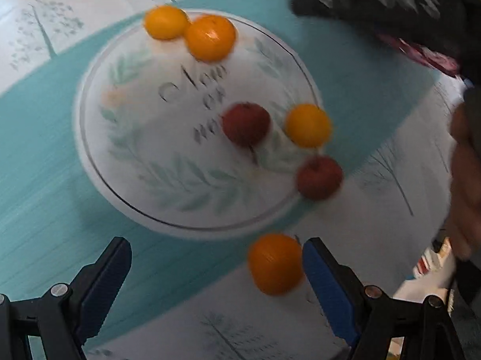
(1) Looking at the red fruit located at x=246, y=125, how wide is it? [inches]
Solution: 1.2 inches
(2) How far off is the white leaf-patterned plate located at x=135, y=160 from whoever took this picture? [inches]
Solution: 6.4 inches
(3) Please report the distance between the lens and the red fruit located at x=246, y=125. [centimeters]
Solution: 15.0 centimeters
